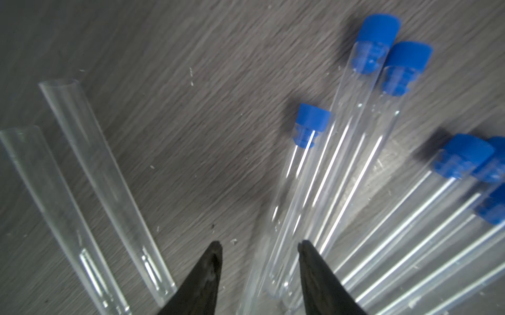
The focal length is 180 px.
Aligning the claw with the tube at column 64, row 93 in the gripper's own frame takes 11.2 cm left and 7.1 cm up.
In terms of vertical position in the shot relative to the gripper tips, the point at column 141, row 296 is further down.
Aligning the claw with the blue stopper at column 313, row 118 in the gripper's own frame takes 2.9 cm right and 6.3 cm up.
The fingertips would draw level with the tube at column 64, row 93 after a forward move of 4.6 cm.
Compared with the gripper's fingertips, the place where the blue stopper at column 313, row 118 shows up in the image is higher.
